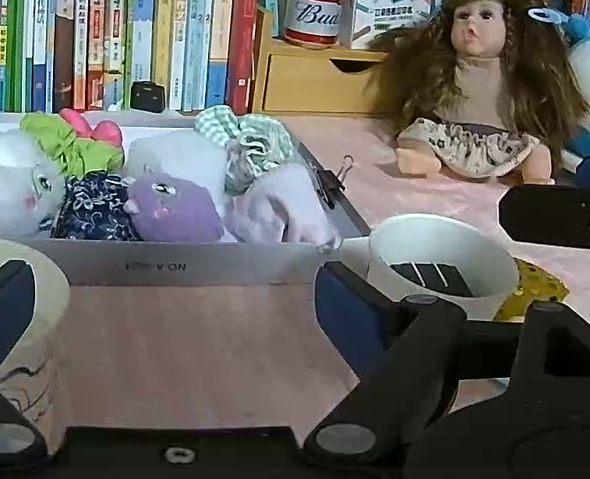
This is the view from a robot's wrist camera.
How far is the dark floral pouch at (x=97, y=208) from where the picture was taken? 367 millimeters
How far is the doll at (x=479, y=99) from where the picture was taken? 599 millimeters
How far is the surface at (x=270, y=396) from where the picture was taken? 299 millimeters
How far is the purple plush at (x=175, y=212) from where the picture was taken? 364 millimeters
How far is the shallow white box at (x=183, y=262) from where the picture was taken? 352 millimeters
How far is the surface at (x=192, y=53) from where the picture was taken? 649 millimeters
